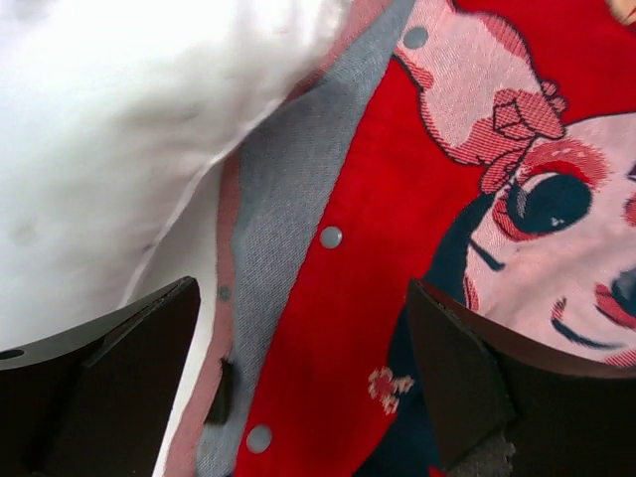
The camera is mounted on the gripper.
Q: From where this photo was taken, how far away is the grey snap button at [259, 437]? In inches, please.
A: Its depth is about 9.0 in.
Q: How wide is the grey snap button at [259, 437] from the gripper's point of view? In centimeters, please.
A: Looks like 1.5 cm.
